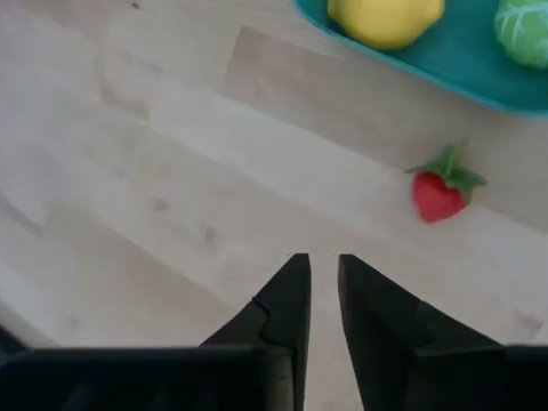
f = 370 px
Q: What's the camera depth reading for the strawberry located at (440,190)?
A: 0.19 m.
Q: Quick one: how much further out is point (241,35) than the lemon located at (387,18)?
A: 0.07 m.
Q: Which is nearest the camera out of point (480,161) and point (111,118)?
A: Point (480,161).
